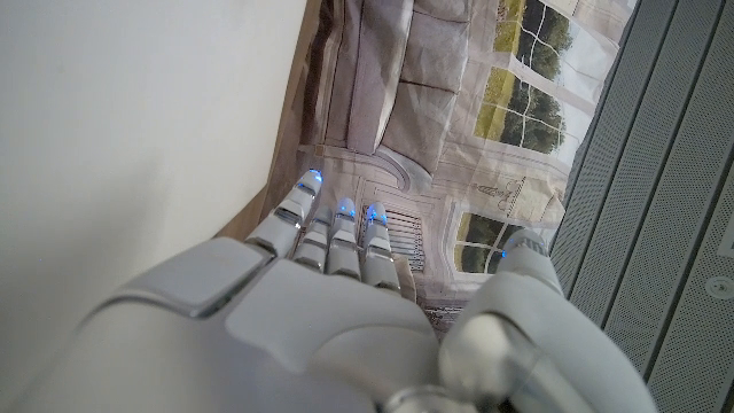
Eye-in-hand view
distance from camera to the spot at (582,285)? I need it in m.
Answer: 1.296
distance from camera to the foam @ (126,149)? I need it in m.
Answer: 0.164
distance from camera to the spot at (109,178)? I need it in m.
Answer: 0.158
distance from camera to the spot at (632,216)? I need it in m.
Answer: 1.197
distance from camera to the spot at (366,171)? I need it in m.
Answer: 0.597
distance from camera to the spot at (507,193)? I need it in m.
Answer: 0.660
